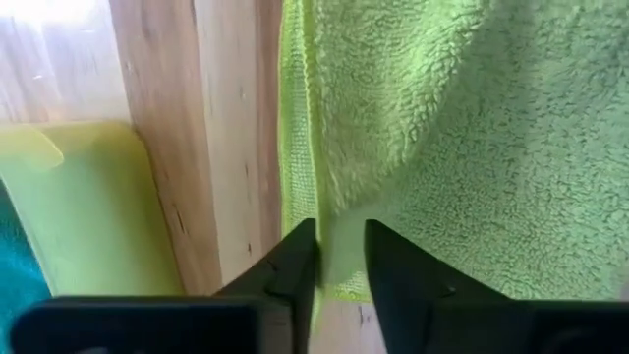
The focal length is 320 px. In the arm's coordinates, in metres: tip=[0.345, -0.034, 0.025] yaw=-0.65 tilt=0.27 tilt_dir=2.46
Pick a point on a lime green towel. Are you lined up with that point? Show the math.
Lime green towel: at (455, 97)
Spot straight below the gripper: (362, 196)
Gap right in the image: about 0.033 m
Gap up in the image: about 0.044 m
Image right, in the arm's axes = (cos(yaw), sin(yaw)) = (cos(-0.65), sin(-0.65)) = (0.796, -0.605)
Image up, in the arm's axes = (-sin(yaw), cos(yaw)) = (0.605, 0.796)
Move = gap right * image right + gap up * image up = 0.033 * (0.796, -0.605) + 0.044 * (0.605, 0.796) = (0.053, 0.015) m
Goal = tip + move = (0.345, -0.034) + (0.053, 0.015) = (0.398, -0.019) m
Distance to move = sqrt(0.053^2 + 0.015^2) = 0.055 m
Lined up (within 0.02 m)? 0.055 >= 0.02, so no
